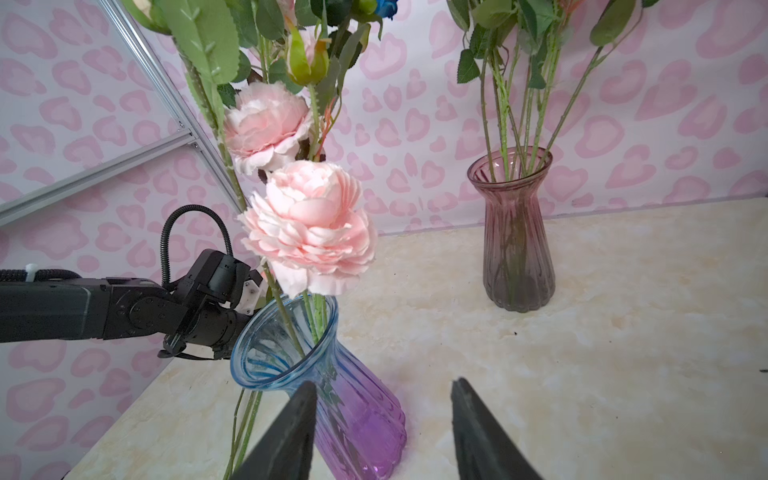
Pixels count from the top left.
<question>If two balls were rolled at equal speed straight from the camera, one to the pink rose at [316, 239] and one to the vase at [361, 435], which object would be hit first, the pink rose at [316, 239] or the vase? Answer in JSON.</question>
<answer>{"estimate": "the pink rose"}</answer>
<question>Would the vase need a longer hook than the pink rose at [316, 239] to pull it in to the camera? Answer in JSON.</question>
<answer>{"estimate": "yes"}</answer>
